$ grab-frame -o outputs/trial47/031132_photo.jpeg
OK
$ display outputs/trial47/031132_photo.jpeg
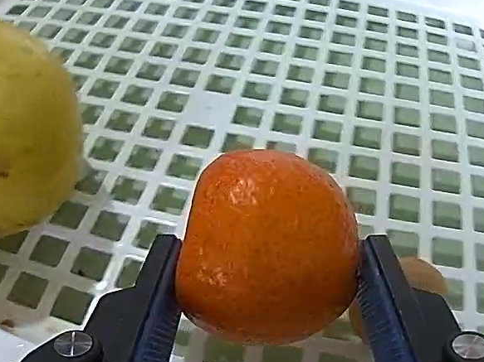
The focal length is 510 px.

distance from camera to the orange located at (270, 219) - 10 centimetres
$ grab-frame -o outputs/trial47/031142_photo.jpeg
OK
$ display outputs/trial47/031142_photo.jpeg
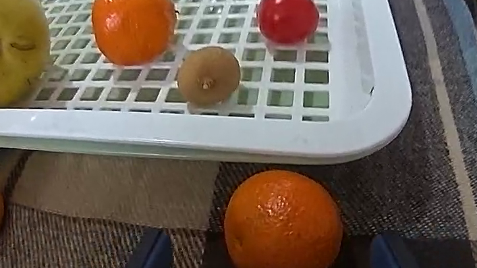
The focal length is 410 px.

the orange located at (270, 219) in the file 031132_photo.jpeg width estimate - 4 centimetres
